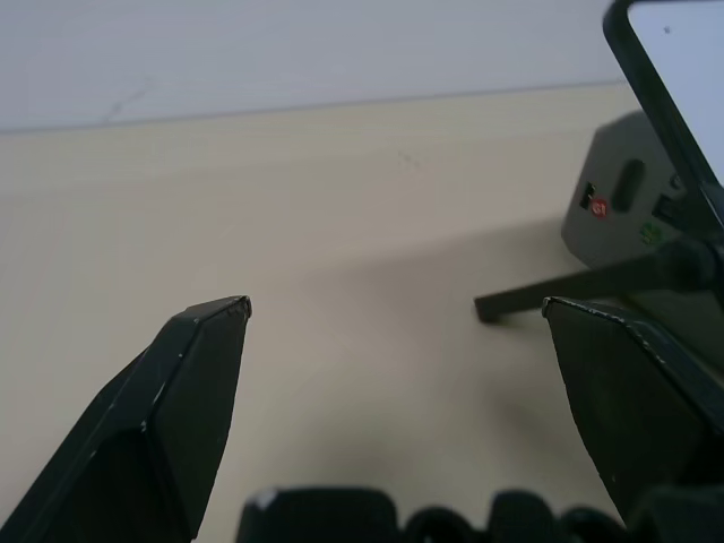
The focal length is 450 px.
Pick the nearer of the spot at [634, 75] and the spot at [514, 318].
A) the spot at [514, 318] B) the spot at [634, 75]
=> B)
Pick the nearer of the spot at [183, 384] and the spot at [666, 49].
A) the spot at [183, 384] B) the spot at [666, 49]
=> A)
Pick the nearer of the spot at [216, 322] and the spot at [666, 272].
A) the spot at [216, 322] B) the spot at [666, 272]
=> A)
In this picture, how far from the camera is the spot at [706, 379]?
A) 126 mm B) 64 mm C) 33 mm D) 17 mm
=> B)
The spot at [666, 49] to the spot at [634, 75], how far? I need it in mm.
=> 13 mm
Give the 3D distance separating the spot at [514, 318] and the spot at [666, 272].
A) 61 mm B) 114 mm
=> B)
What's the length of the vector from the spot at [706, 379] to the spot at [183, 384]?
A) 76 mm B) 40 mm
=> A)
